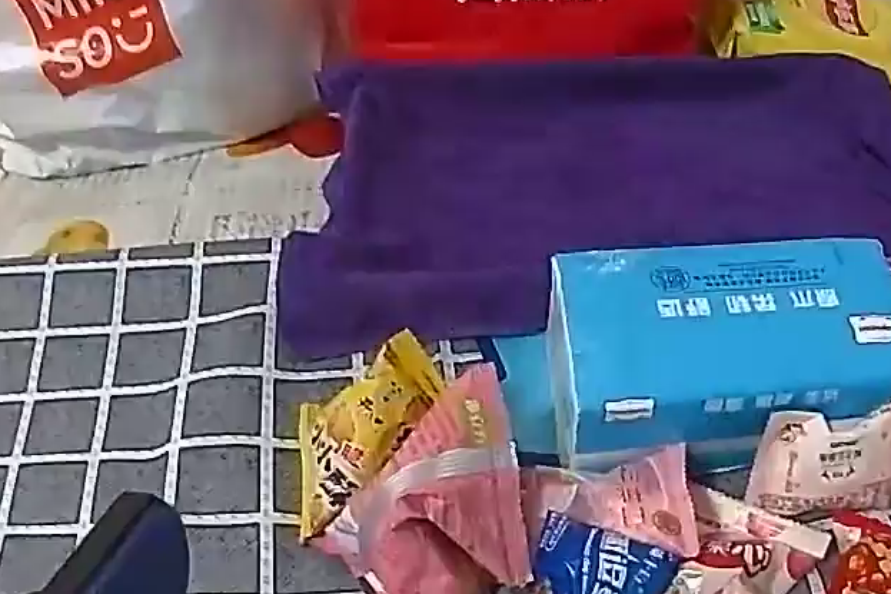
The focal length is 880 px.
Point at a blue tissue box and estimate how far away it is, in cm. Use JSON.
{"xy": [692, 345], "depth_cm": 33.9}
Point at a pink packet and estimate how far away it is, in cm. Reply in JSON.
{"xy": [811, 461], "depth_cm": 32.9}
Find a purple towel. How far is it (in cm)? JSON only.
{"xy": [469, 171], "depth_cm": 51.6}
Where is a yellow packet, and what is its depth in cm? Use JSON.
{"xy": [351, 435], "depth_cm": 32.2}
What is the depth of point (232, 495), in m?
0.34
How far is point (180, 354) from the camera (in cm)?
39.8
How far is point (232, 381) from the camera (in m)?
0.38
